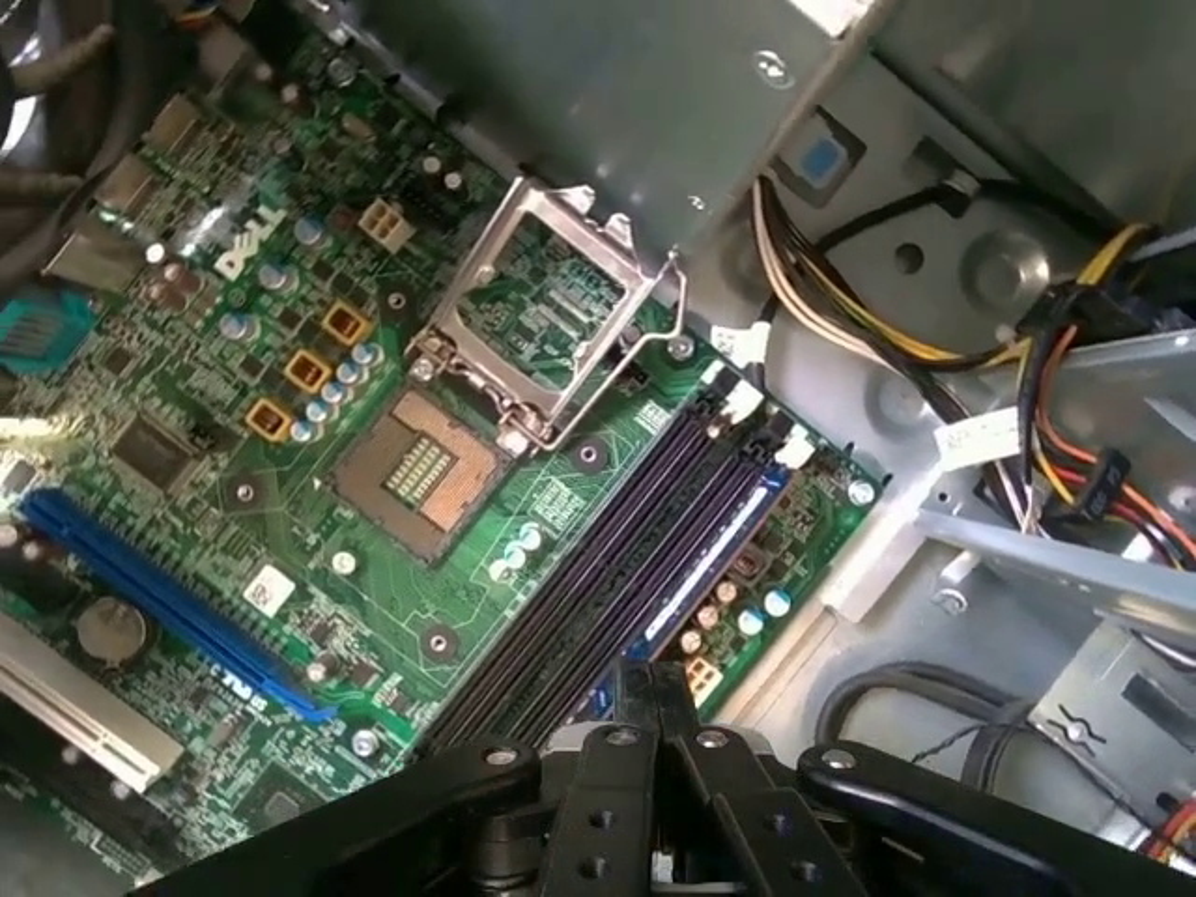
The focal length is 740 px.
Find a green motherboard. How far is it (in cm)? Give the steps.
Pixel: (230, 415)
Edge pixels: (93, 677), (490, 171)
Apparent size = √((490 − 93)² + (677 − 171)²) = 643 px
Actual size ≈ 19.5 cm
Distance = focal length × actual size / apparent size = 740 × 19.5 / 643 = 22.4 cm
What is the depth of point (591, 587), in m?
0.22
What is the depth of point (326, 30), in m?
0.22
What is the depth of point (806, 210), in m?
0.23
